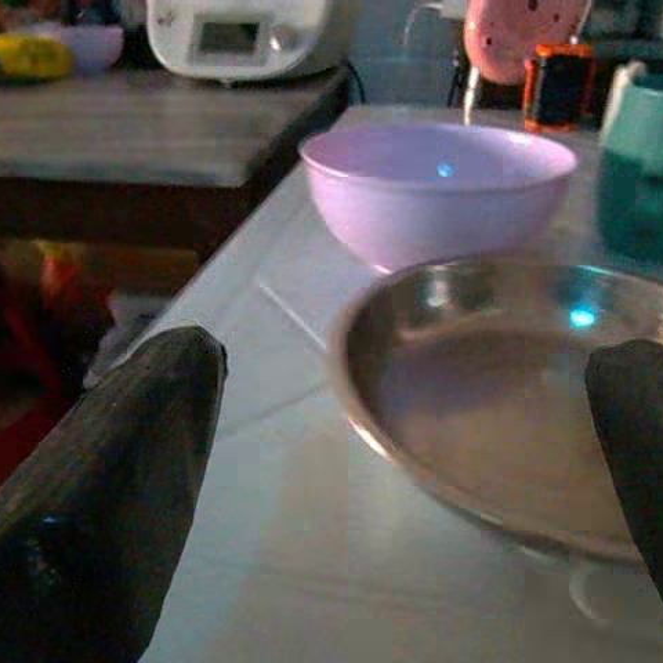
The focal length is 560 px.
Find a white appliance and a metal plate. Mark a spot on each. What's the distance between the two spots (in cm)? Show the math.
White appliance: pixel (220, 40), depth ≈ 80.6 cm
Metal plate: pixel (460, 358), depth ≈ 24.0 cm
Offset across the image ≈ 48.5 cm
Depth offset = 80.6 - 24.0 = 56.6 cm
Straight-line distance = √(offset across the image² + depth offset²) = √(48.5² + 56.6²) = 74.5 cm
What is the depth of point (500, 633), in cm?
14.4
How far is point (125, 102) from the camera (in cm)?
76.0
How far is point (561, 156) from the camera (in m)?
0.31
